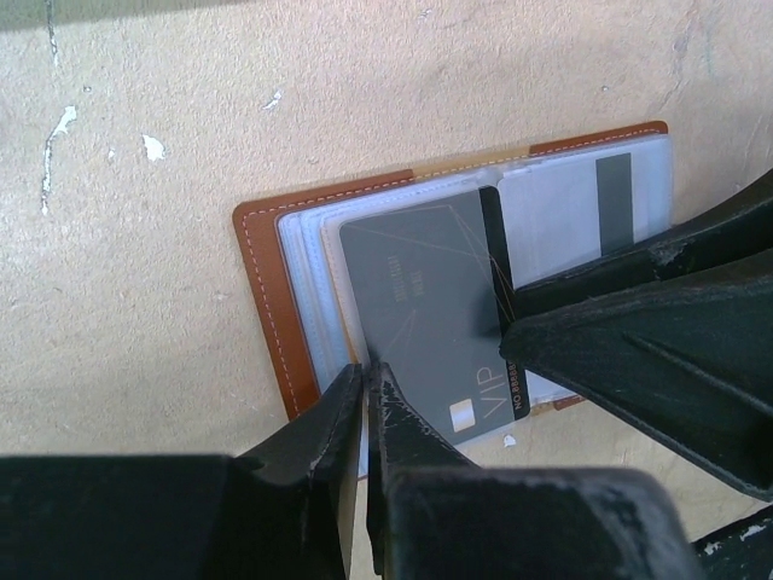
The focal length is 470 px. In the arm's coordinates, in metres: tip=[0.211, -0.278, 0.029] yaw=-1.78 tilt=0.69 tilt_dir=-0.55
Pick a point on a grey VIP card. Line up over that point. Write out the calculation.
Grey VIP card: pixel (423, 303)
Where the gripper would land: (355, 357)
Offset right in the image: about 0.022 m
Offset up in the image: about 0.019 m
Image right, in the arm's axes = (cos(yaw), sin(yaw)) = (cos(-1.78), sin(-1.78)) = (-0.208, -0.978)
Image up, in the arm's axes = (-sin(yaw), cos(yaw)) = (0.978, -0.208)
Move = offset right * image right + offset up * image up = 0.022 * (-0.208, -0.978) + 0.019 * (0.978, -0.208) = (0.014, -0.025) m
Target = tip + move = (0.211, -0.278) + (0.014, -0.025) = (0.225, -0.303) m
Distance to move = sqrt(0.014^2 + (-0.025)^2) = 0.029 m
Lined up before the move (within 0.02 m)? 0.029 >= 0.02, so no
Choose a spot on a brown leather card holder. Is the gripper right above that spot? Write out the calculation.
Brown leather card holder: pixel (260, 291)
Where the gripper would land: (355, 357)
Offset right in the image: about -0.031 m
Offset up in the image: about 0.024 m
Image right, in the arm's axes = (cos(yaw), sin(yaw)) = (cos(-1.78), sin(-1.78)) = (-0.208, -0.978)
Image up, in the arm's axes = (-sin(yaw), cos(yaw)) = (0.978, -0.208)
Move = offset right * image right + offset up * image up = -0.031 * (-0.208, -0.978) + 0.024 * (0.978, -0.208) = (0.030, 0.025) m
Target = tip + move = (0.211, -0.278) + (0.030, 0.025) = (0.241, -0.253) m
Distance to move = sqrt(0.030^2 + 0.025^2) = 0.039 m
Lined up (within 0.02 m)? 0.039 >= 0.02, so no
